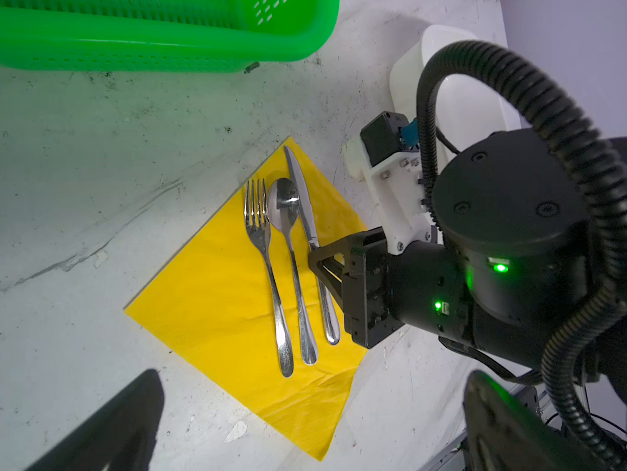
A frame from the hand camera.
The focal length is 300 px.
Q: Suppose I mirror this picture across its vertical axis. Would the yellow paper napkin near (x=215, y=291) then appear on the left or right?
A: Right.
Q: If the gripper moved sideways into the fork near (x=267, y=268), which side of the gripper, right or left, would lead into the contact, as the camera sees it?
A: Left.
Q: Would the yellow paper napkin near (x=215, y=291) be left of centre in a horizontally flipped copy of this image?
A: No.
